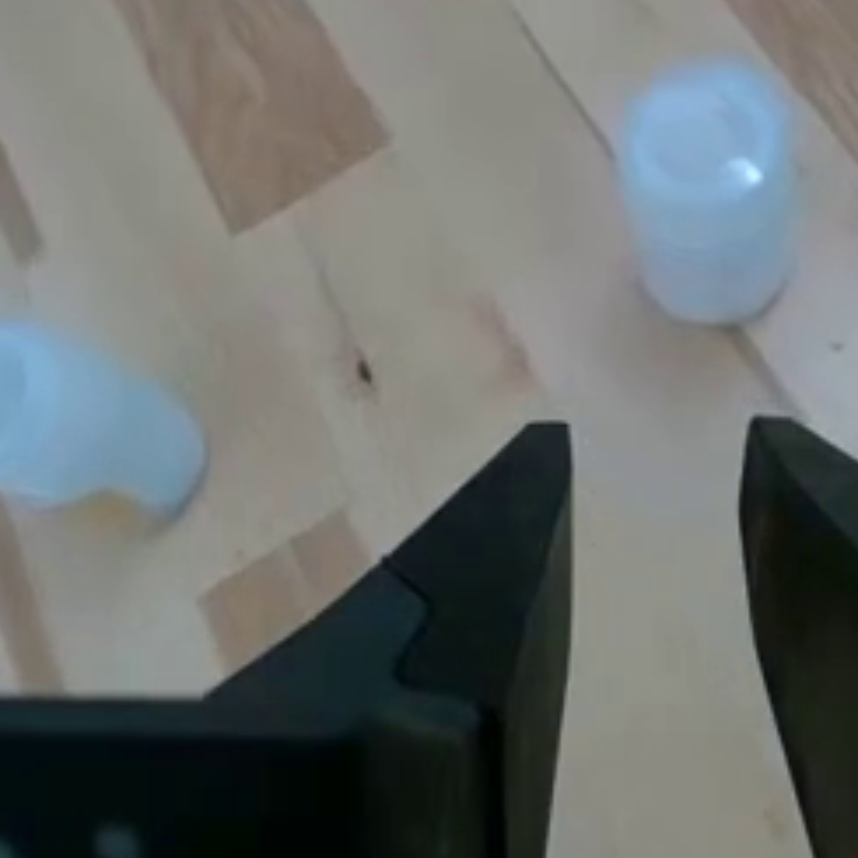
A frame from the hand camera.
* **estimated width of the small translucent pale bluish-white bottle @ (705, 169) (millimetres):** 31
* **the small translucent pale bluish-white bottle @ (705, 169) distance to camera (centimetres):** 20.2
